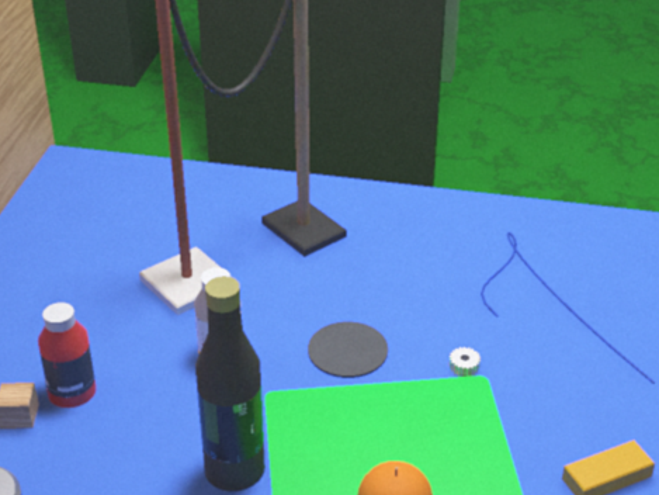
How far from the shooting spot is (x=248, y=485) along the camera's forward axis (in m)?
1.147

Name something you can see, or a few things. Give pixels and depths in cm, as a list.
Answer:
- cube [16, 405]: 119.4 cm
- bottle [229, 394]: 106.8 cm
- block [607, 471]: 113.5 cm

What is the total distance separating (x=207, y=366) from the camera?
106.3 centimetres

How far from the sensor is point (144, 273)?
139.3cm

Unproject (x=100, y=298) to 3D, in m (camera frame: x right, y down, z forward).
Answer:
(-0.266, 0.059, 1.380)

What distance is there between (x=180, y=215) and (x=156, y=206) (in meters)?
0.207

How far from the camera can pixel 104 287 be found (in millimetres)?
1396

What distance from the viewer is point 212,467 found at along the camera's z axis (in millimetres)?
1135

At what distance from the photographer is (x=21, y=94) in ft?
5.031

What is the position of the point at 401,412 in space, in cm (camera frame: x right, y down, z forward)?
(7.5, 17.2, 122.7)

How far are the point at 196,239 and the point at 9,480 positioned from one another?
513 mm

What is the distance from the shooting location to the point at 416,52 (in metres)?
2.564

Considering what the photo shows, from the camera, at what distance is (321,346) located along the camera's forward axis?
130.7 centimetres
